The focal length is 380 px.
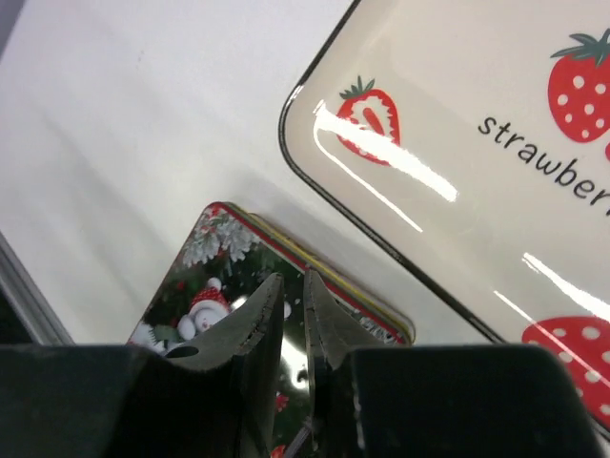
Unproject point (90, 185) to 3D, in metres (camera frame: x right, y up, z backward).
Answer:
(-0.232, 0.049, -0.399)

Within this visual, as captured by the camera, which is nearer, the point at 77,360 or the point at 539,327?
the point at 77,360

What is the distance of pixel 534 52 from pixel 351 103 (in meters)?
0.12

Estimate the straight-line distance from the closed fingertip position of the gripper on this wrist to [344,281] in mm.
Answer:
127

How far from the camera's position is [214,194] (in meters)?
0.33

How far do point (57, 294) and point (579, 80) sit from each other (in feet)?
1.68

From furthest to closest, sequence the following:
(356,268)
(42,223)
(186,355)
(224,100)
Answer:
(42,223) > (224,100) > (356,268) > (186,355)

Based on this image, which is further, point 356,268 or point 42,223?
point 42,223

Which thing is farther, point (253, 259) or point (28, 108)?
point (28, 108)

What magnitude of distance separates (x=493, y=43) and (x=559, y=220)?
120mm

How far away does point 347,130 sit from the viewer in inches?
11.00

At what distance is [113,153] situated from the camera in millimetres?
385

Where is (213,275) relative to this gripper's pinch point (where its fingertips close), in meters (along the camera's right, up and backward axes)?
(-0.059, -0.011, -0.110)

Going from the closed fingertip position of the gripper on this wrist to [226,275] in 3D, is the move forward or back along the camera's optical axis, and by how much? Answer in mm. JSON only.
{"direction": "forward", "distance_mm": 106}

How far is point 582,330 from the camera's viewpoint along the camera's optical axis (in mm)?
220

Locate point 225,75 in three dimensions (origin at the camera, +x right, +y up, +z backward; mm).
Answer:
(-71, 136, -327)

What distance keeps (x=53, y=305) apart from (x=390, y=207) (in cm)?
39.2

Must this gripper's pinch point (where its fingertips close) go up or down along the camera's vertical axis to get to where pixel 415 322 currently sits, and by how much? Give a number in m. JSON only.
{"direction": "down", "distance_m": 0.044}

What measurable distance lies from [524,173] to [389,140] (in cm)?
8.9

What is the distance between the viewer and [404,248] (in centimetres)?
26.2

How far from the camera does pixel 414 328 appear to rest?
0.26 metres

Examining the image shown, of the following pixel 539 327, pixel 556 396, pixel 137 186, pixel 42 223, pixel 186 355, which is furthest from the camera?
pixel 42 223

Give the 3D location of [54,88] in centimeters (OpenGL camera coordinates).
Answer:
(-28.7, 16.4, -42.4)

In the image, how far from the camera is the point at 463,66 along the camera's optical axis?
0.809 feet

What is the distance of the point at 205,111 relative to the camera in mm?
336

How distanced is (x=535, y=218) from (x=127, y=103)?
374mm

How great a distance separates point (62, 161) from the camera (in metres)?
0.42
